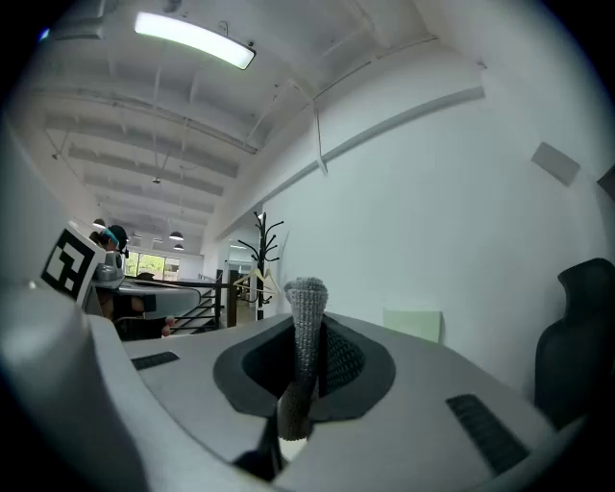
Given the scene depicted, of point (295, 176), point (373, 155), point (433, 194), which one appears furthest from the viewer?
point (295, 176)

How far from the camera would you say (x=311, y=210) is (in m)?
1.135

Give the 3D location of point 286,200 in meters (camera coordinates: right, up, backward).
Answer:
(-0.215, 0.434, -1.416)

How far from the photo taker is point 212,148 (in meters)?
2.484

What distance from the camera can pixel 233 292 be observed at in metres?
2.605

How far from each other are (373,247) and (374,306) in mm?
311

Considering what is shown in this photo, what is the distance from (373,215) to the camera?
77.1cm

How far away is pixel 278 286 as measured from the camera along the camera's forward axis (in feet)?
4.259

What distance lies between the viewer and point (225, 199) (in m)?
3.550

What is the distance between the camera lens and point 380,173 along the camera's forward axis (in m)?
0.762

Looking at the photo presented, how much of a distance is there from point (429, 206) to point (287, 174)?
1.237 metres

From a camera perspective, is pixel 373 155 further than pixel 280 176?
No

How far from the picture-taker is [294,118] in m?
1.536

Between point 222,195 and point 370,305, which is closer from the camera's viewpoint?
point 370,305

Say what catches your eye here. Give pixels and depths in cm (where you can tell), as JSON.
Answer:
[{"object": "black chair", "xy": [578, 336]}, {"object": "grey knitted cloth", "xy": [306, 336], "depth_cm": 8.5}, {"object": "pale green panel", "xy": [413, 325], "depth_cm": 50.3}]

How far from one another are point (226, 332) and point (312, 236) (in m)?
1.024

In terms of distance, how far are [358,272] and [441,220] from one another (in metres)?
0.493

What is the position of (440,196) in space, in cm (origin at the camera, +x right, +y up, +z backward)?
(61.7, 22.0, -52.5)
